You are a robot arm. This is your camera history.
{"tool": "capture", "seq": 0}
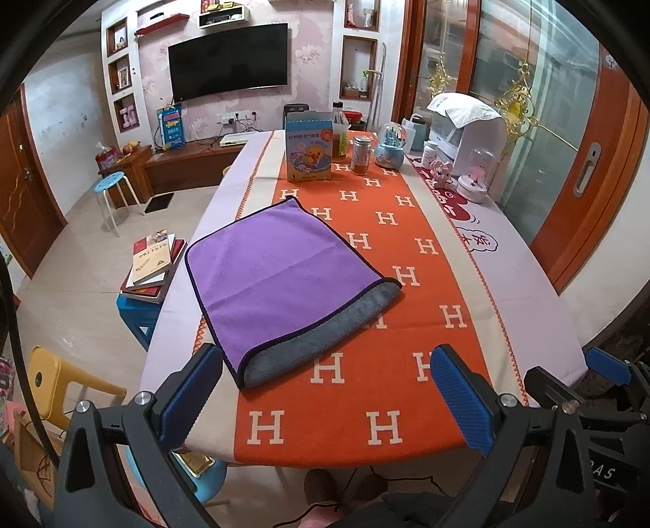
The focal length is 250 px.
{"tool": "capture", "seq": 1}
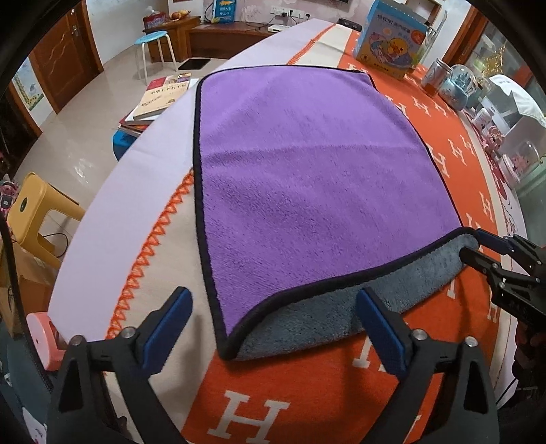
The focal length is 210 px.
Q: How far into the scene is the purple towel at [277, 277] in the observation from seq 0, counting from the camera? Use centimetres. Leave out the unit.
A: 42.4
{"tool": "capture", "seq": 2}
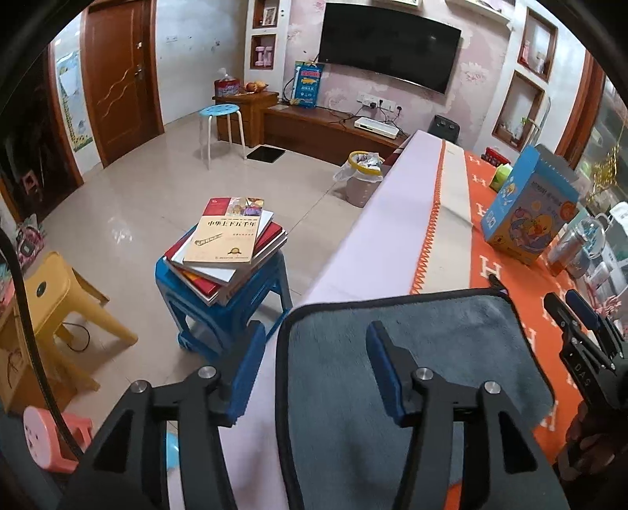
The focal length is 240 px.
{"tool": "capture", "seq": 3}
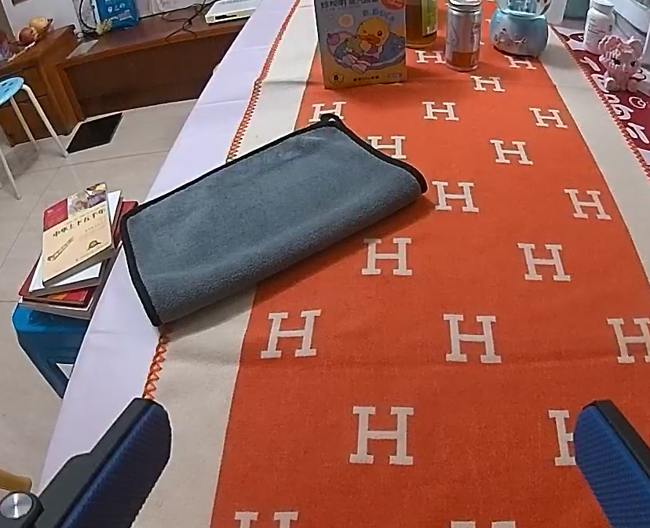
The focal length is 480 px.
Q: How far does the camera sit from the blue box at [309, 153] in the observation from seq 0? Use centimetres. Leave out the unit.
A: 59.3
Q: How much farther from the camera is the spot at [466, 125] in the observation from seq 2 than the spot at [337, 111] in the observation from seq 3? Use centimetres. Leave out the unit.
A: 77.6
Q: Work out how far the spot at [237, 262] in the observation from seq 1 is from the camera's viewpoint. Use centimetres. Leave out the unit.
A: 13.9
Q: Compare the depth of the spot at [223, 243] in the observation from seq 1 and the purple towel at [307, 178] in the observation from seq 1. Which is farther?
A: purple towel at [307, 178] in the observation from seq 1
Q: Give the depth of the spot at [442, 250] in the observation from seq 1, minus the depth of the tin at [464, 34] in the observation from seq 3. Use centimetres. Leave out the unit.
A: -48.1
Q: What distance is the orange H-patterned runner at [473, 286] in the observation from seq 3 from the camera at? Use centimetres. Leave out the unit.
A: 41.5
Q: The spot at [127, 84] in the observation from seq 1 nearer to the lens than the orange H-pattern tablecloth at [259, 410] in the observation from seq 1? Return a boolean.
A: false
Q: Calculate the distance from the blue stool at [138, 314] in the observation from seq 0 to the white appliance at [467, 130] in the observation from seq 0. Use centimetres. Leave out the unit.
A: 125.3
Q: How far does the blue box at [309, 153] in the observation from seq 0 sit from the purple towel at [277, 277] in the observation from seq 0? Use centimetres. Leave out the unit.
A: 36.5
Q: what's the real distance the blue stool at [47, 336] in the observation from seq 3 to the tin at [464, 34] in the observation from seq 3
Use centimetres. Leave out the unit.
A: 88.8
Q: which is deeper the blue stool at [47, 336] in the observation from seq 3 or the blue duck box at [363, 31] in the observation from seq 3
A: blue stool
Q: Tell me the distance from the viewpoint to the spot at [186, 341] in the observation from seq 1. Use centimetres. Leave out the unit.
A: 12.0
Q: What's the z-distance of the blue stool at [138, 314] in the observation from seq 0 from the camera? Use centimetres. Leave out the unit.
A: 68.7
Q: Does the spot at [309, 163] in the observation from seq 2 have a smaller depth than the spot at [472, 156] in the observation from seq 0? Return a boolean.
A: false
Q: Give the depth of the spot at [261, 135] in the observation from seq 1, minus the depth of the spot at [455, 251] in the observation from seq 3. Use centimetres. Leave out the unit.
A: -26.2
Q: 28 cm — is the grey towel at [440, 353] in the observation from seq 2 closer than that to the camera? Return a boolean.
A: true
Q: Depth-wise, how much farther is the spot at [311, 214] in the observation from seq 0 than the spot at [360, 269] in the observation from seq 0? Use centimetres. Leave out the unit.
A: 9.7
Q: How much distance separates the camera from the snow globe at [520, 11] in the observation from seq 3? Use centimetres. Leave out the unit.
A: 66.4
